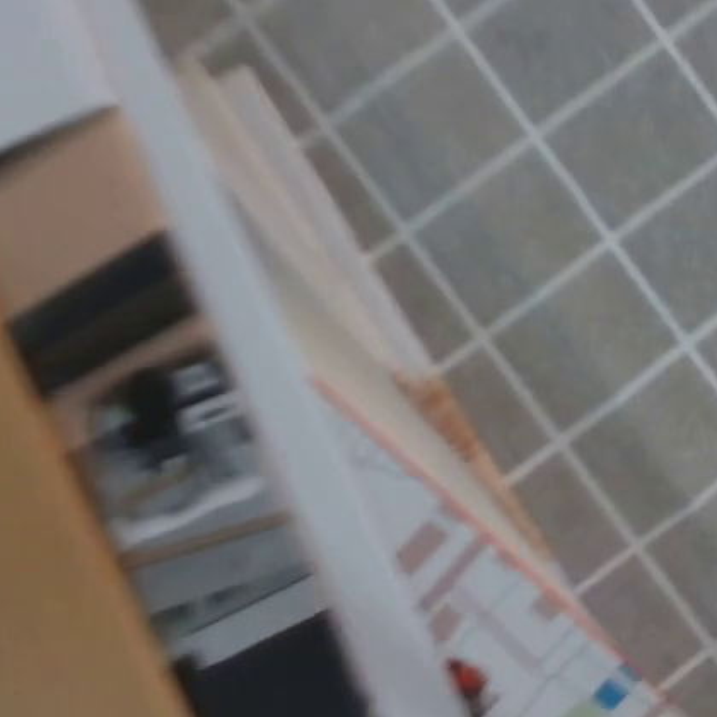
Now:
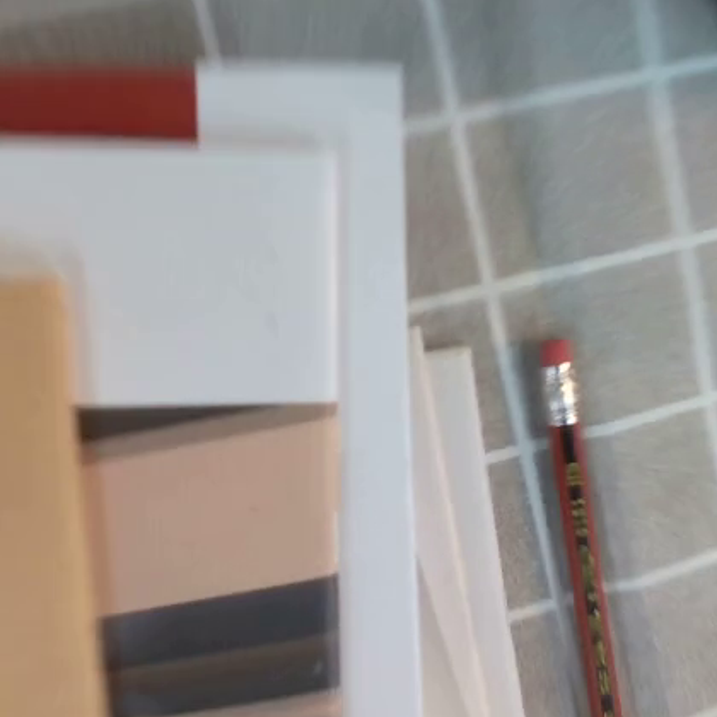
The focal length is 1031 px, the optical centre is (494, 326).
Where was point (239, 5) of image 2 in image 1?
out of view
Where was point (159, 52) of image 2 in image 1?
out of view
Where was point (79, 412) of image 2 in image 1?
out of view
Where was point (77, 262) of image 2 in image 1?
out of view
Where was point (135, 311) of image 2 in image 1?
out of view
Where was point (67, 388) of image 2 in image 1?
out of view
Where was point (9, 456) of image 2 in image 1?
out of view
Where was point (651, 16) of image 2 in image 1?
out of view
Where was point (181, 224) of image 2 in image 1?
out of view
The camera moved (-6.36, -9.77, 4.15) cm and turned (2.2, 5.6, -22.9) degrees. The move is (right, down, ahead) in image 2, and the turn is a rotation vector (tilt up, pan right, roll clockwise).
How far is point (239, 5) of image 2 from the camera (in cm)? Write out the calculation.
Match in image 1: out of view, so can't triangulate
Depth ≈ 23.1 cm
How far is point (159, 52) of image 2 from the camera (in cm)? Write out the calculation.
Match in image 1: out of view, so can't triangulate
Depth ≈ 23.0 cm
